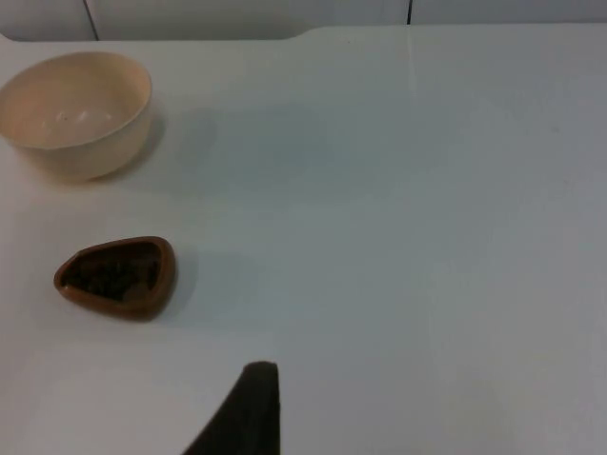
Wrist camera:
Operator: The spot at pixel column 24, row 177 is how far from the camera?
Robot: 57.2 cm
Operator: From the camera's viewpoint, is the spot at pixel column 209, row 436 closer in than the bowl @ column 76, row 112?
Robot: yes
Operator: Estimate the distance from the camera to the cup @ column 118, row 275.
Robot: 48.0 cm
